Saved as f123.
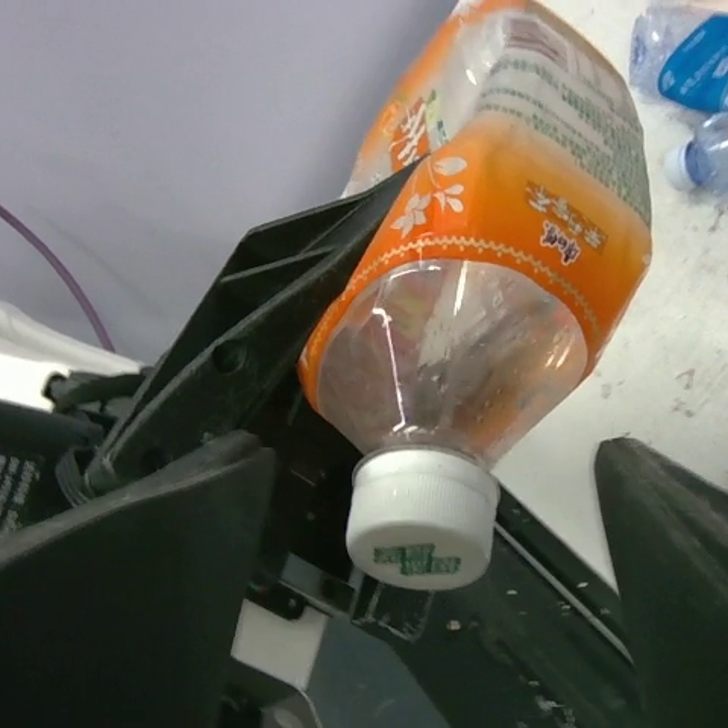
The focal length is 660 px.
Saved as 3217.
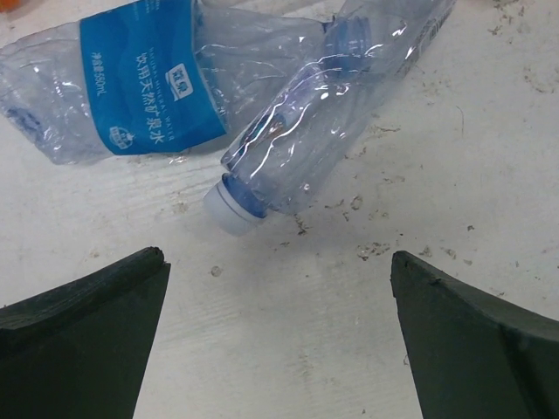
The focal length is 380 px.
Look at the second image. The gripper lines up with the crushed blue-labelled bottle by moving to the left.
